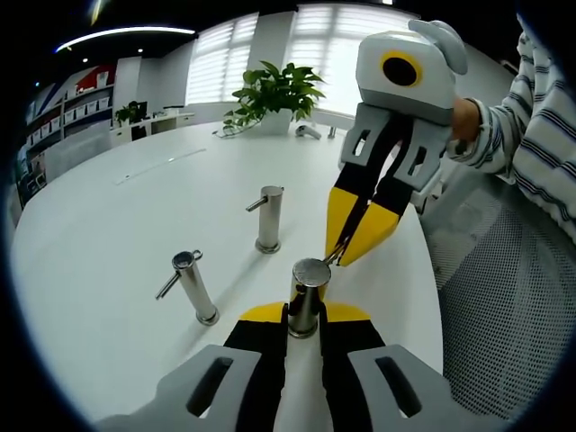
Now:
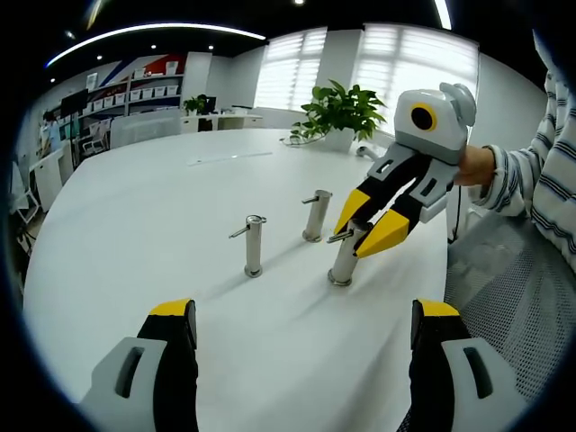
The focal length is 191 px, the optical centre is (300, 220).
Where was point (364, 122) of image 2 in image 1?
[300, 101]
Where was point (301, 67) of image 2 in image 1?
[232, 56]
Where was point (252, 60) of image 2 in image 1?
[182, 57]
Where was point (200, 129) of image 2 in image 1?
[133, 138]
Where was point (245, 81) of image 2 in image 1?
[175, 80]
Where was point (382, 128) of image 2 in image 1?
[320, 105]
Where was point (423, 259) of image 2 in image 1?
[399, 241]
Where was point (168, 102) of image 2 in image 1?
[101, 116]
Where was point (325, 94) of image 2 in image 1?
[257, 76]
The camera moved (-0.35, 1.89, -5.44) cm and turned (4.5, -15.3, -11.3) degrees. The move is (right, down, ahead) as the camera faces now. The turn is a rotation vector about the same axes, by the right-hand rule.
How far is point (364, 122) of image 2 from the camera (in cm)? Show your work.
Same point in image 1: (300, 101)
Lens distortion: too large to triangulate
Depth by eye ≈ 81.6 cm
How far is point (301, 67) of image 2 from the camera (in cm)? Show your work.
Same point in image 1: (232, 56)
Lens distortion: too large to triangulate
Depth by eye ≈ 263.3 cm
